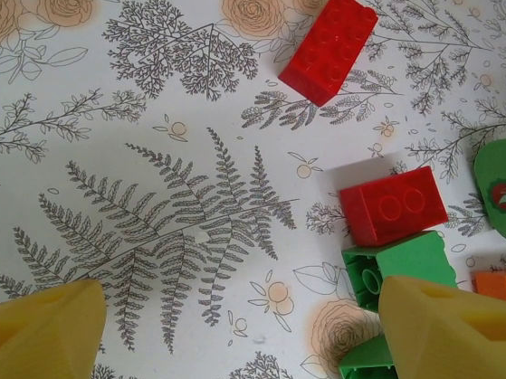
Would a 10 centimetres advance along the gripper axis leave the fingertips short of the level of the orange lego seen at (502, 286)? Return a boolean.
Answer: False
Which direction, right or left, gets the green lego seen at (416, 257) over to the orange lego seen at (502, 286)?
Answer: right
